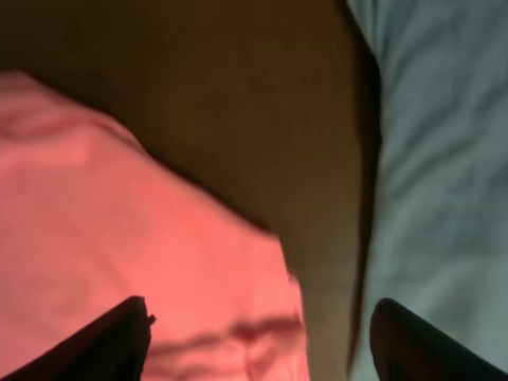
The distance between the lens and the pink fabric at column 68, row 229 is 24.2 centimeters.
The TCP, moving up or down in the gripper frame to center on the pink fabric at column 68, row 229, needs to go 5.5 centimeters down.
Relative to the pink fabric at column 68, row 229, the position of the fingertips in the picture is lower.
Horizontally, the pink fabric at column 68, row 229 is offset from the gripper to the left.
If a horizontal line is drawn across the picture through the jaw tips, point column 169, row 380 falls below it.
